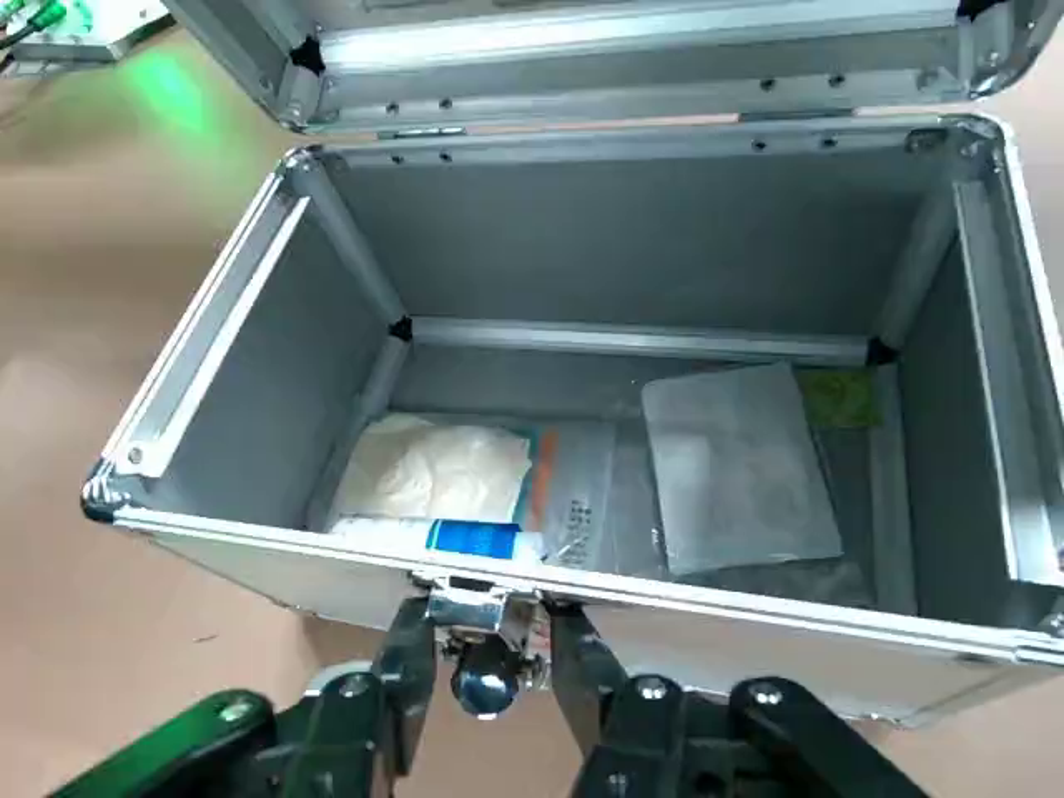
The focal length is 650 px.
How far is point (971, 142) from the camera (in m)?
0.192
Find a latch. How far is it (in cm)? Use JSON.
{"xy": [487, 619], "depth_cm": 14.5}
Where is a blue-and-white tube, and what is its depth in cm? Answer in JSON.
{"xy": [474, 537], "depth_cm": 24.6}
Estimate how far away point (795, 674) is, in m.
0.167
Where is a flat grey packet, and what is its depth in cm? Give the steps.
Position in the image: (740, 474)
Opposite edges: (658, 482), (817, 456)
Apparent size = sqrt((817 - 658)^2 + (482 - 456)^2) = 161 px
Actual size ≈ 6.5 cm
Depth = focal length * actual size / apparent size = 650 * 6.5 / 161 = 26.2 cm
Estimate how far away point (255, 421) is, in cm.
23.7
